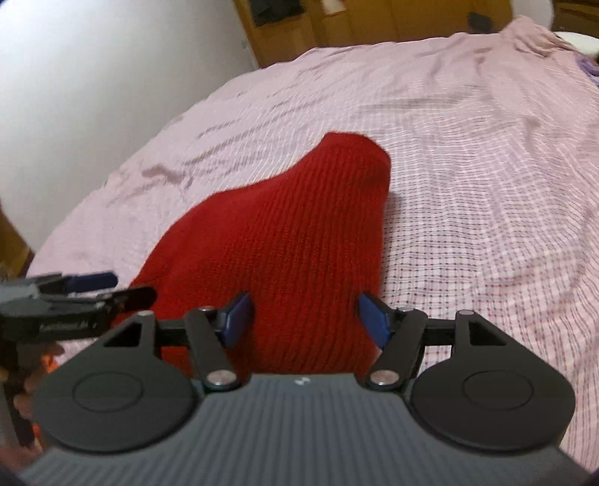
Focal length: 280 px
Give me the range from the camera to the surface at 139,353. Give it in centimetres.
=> Approximately 5.9 centimetres
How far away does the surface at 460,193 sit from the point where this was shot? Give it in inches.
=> Approximately 9.6 inches
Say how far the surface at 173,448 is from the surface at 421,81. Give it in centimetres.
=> Approximately 62.7 centimetres
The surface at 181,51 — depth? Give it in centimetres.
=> Approximately 209.1 centimetres
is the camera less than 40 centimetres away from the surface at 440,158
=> Yes
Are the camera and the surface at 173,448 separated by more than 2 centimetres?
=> Yes
